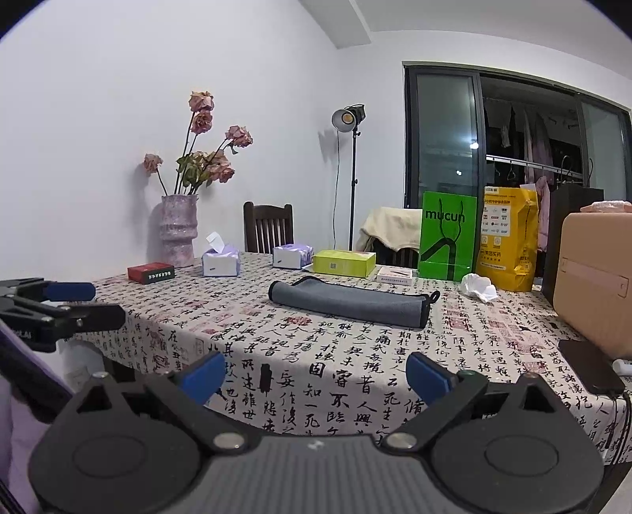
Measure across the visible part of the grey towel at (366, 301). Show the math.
Actual size ≈ 29.7 cm
Endpoints: (268, 290), (429, 309)
Size in the image = √((429 − 268)² + (309 − 290)²) = 162 px
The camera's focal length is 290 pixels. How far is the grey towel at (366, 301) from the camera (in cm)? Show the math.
Depth = focal length × actual size ÷ size in the image = 290 × 29.7 ÷ 162 = 53.2 cm
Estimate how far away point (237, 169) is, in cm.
126.3
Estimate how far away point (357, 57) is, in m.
2.056
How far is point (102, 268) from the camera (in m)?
0.719
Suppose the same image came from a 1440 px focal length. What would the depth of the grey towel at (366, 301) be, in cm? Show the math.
Depth = focal length × actual size ÷ size in the image = 1440 × 29.7 ÷ 162 = 264.0 cm
